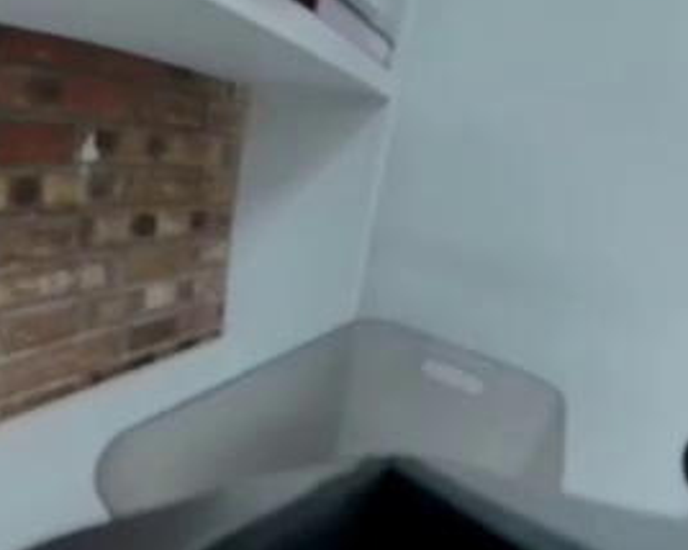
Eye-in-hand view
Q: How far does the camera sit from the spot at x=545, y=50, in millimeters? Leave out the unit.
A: 602
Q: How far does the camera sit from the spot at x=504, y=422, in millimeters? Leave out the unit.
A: 406
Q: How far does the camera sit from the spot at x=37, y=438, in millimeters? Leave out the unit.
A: 393
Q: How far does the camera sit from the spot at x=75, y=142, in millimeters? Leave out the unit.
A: 422
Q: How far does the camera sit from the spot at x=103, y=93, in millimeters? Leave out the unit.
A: 429
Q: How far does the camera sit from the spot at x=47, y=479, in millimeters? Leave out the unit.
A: 386
